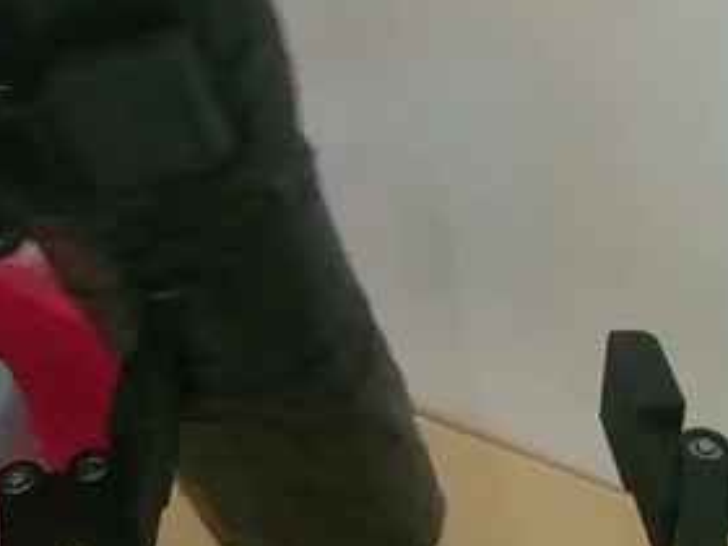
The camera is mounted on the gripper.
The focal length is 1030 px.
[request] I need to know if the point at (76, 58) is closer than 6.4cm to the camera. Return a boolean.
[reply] False
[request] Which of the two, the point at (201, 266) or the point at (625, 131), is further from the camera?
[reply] My answer is the point at (625, 131).
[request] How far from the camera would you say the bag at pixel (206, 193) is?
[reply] The depth is 14.5cm.
